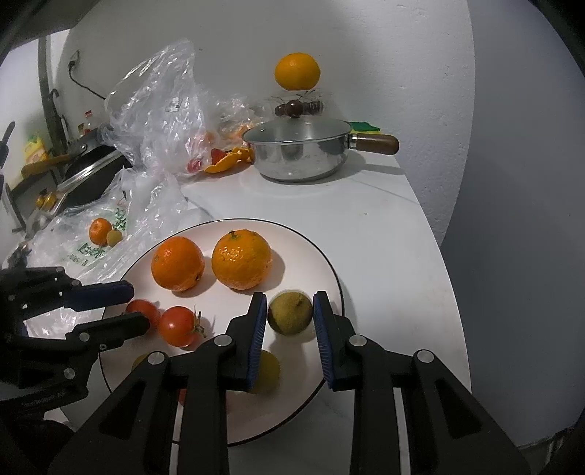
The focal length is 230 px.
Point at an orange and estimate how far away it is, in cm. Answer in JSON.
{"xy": [242, 256], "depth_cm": 14.5}
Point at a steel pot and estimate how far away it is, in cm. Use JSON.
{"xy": [307, 147], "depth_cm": 26.2}
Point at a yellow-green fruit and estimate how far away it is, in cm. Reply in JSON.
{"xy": [269, 370], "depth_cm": 10.1}
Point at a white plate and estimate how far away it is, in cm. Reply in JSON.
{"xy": [301, 268], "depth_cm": 16.2}
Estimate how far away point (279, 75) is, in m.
0.374
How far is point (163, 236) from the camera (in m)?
0.190
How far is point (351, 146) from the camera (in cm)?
28.9
